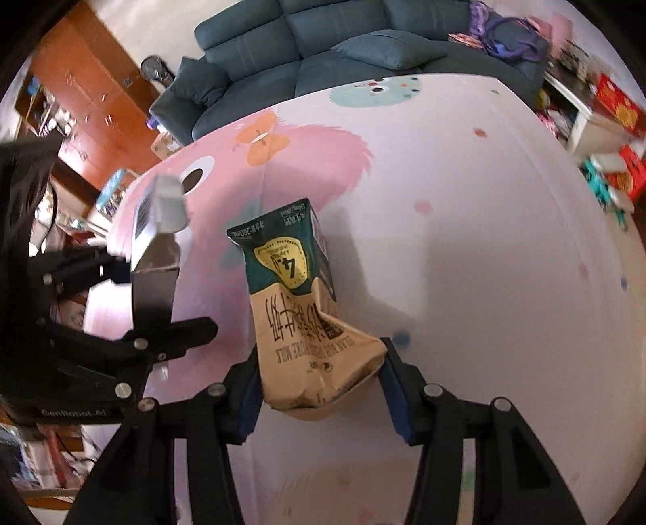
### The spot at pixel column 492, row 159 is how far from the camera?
153 mm

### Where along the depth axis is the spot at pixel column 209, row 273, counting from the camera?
189 mm

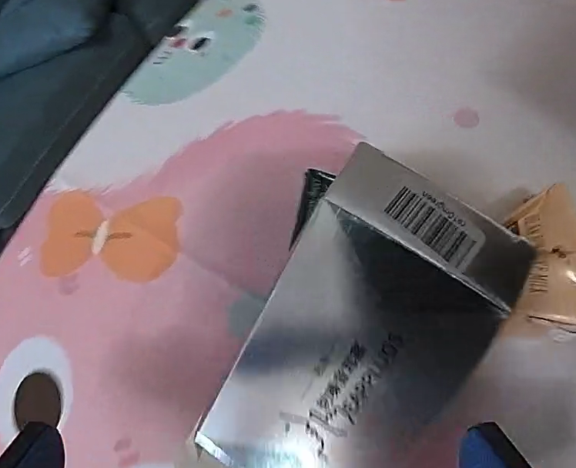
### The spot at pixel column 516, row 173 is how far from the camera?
184 mm

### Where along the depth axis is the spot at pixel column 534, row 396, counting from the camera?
143 mm

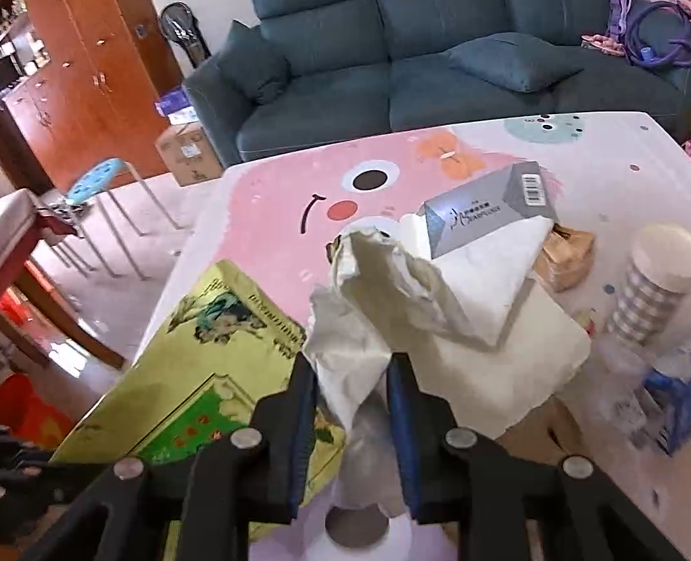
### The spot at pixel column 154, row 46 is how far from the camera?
1681 mm

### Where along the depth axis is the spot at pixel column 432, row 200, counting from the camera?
319 mm

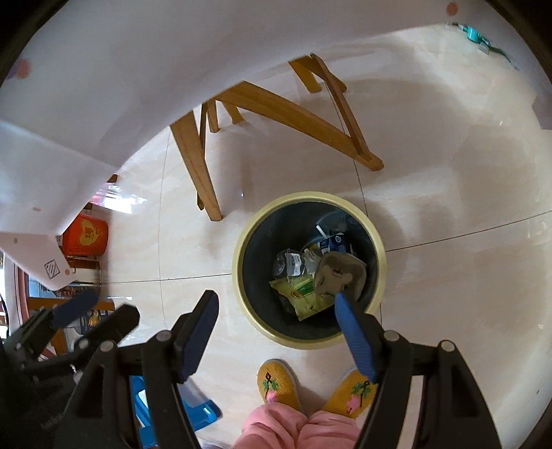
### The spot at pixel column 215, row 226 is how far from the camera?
659 mm

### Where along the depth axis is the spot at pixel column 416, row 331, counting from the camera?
398 mm

